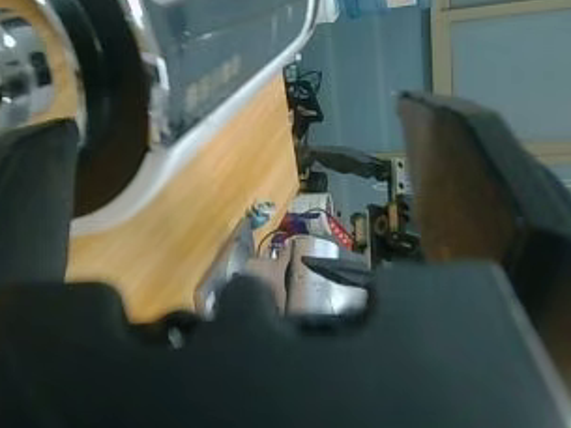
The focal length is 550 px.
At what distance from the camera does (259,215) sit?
32.64 inches

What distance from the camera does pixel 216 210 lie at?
72.8 cm

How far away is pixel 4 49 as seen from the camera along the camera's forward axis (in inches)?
4.49

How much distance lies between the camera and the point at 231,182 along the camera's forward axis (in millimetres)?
784

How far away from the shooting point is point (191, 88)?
0.139 meters

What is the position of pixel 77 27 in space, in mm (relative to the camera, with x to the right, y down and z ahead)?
(-48, -43, 120)

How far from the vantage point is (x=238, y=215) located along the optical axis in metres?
0.812

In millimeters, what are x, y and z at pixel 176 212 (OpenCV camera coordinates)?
(-122, -2, 615)

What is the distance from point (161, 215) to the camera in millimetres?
579

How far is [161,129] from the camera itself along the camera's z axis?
0.436 ft

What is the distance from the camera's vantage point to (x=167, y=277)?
59.7 cm

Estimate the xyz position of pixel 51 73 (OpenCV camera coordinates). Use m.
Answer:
(-0.055, -0.033, 0.124)
